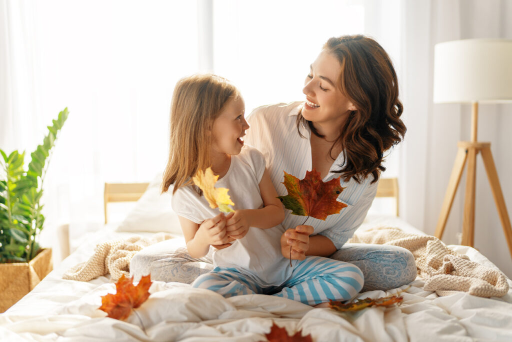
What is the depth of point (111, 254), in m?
1.60
